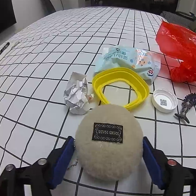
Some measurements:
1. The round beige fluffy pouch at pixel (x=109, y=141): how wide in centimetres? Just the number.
5.9
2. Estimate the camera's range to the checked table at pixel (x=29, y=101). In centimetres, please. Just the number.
16.3
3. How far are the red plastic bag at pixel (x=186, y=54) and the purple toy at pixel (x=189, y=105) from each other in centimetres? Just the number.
8.4
